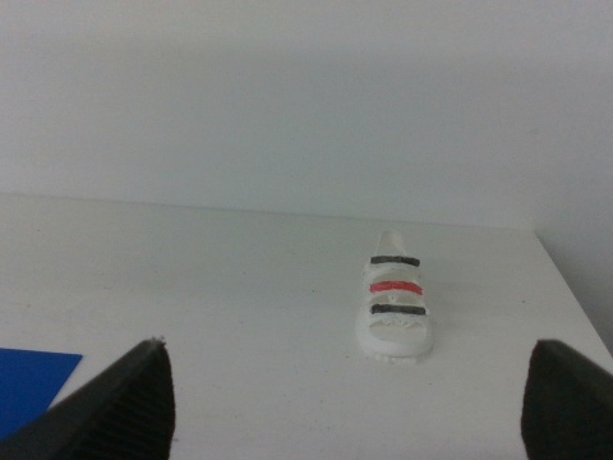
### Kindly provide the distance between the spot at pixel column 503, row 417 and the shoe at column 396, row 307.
4.0 in

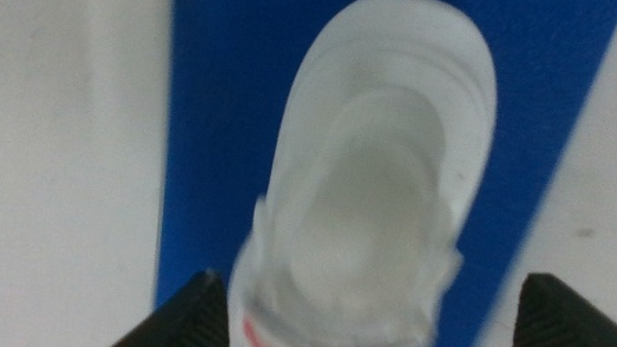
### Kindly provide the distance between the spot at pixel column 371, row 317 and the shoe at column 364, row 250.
0.8 in

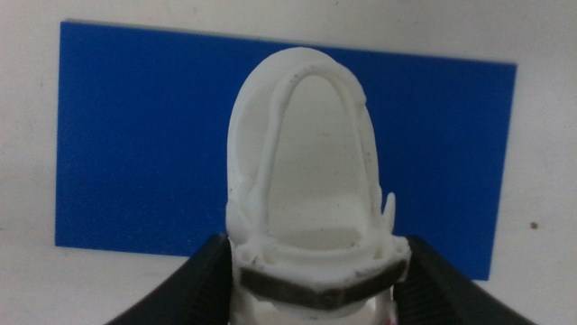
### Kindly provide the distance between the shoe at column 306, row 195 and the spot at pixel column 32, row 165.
5.0 in

